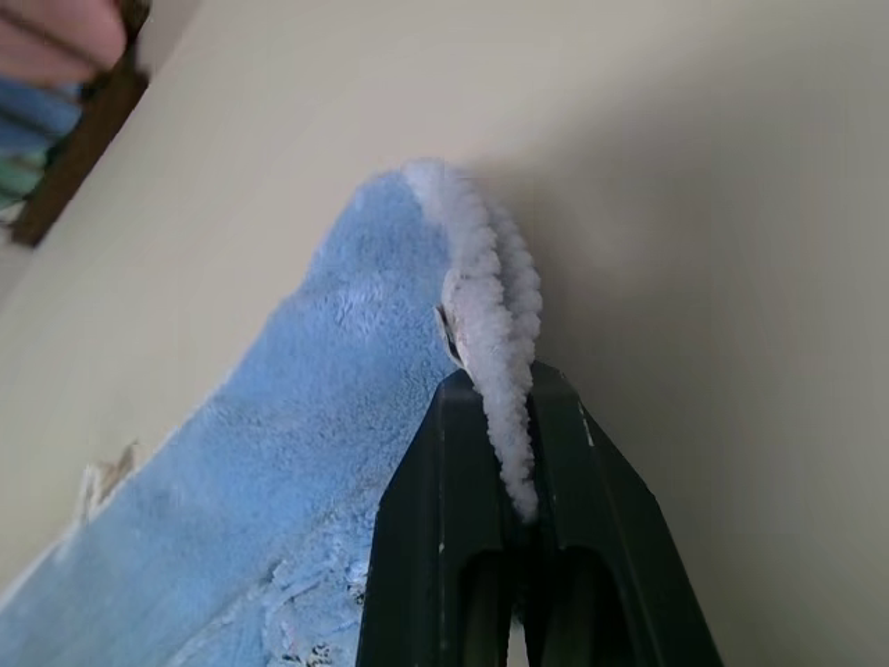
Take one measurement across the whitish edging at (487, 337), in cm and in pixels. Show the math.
Real size: about 1.2 cm
Opposite edges: (456, 346), (539, 322)
Apparent size = sqrt((539 - 456)^2 + (346 - 322)^2) = 86 px
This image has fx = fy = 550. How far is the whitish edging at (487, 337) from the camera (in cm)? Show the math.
Distance = focal length * real size / apparent size = 550 * 1.2 / 86 = 7.7 cm
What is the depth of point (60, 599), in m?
0.19
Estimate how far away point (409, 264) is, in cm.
11.2
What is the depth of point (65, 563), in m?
0.20
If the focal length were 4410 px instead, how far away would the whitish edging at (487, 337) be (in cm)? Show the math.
Distance = focal length * real size / apparent size = 4410 * 1.2 / 86 = 61.5 cm
